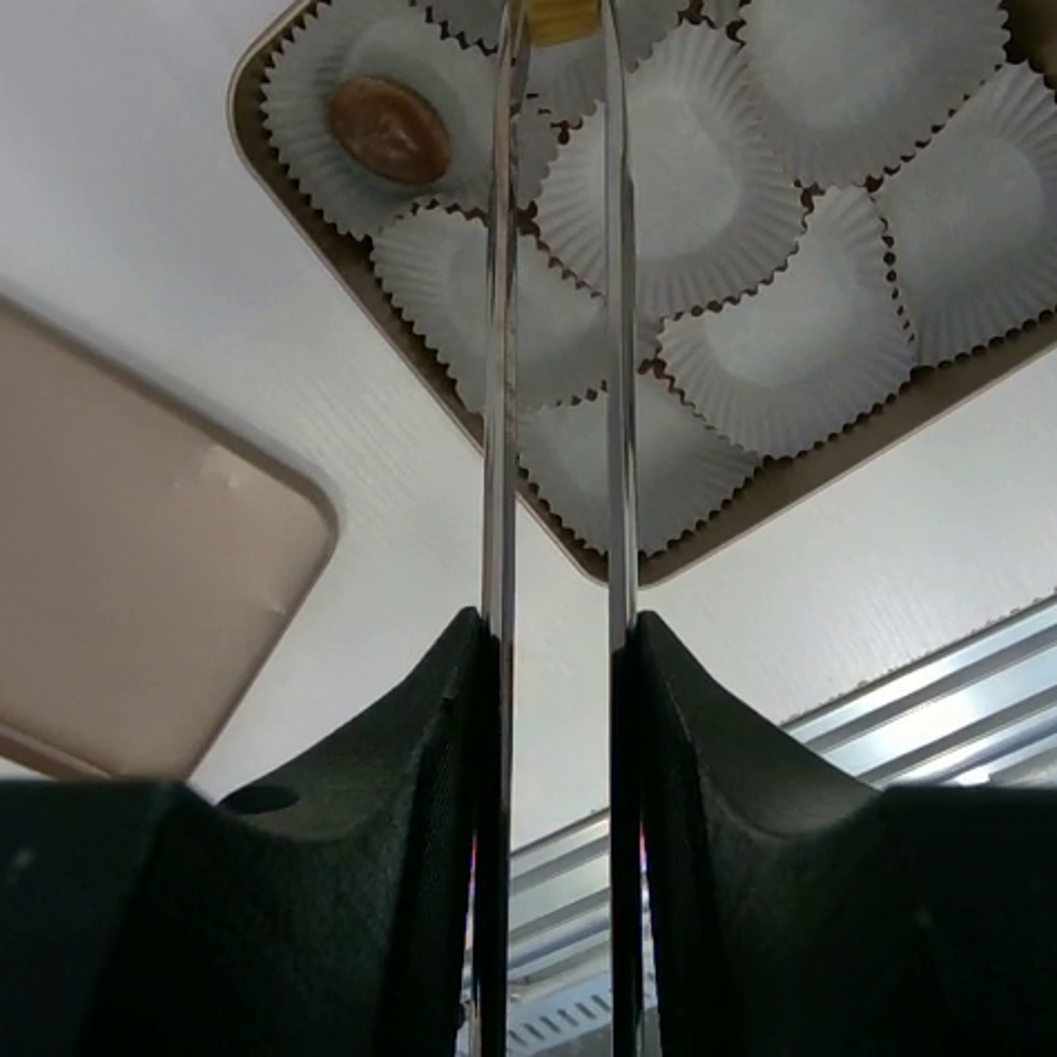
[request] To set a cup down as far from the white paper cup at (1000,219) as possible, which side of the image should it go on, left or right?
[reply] left
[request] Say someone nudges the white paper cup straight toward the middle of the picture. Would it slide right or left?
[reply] left
